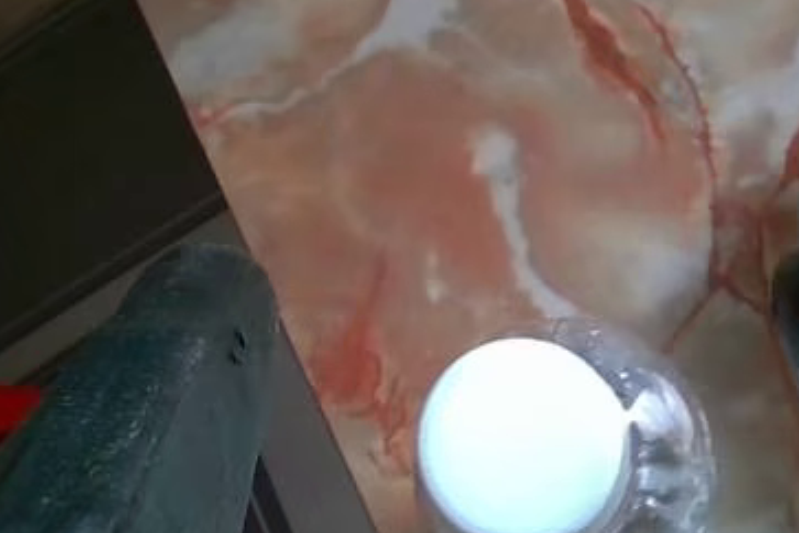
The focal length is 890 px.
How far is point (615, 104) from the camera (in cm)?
27.9
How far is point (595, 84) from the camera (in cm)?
28.3
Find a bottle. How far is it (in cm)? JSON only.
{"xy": [566, 470], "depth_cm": 11.4}
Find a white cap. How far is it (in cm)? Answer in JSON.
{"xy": [522, 430], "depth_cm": 11.7}
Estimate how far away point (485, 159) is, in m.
0.285
